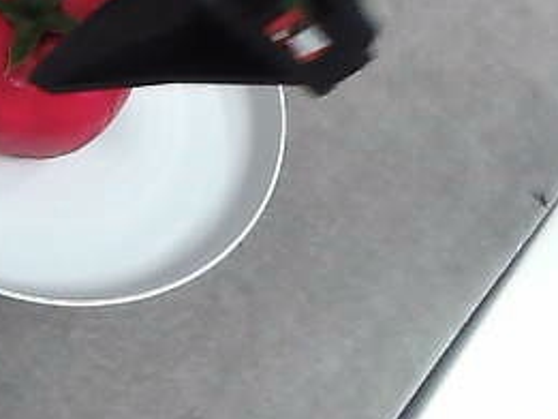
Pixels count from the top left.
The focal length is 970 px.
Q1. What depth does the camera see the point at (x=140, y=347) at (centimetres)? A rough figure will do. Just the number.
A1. 36

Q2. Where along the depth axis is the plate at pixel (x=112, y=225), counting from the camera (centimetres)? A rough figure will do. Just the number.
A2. 37

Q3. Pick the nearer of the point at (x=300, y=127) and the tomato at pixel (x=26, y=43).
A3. tomato at pixel (x=26, y=43)

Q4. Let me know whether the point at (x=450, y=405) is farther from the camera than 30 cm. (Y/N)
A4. Y

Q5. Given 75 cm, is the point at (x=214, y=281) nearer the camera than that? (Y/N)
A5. Y

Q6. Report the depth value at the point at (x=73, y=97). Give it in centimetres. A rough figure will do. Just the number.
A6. 34

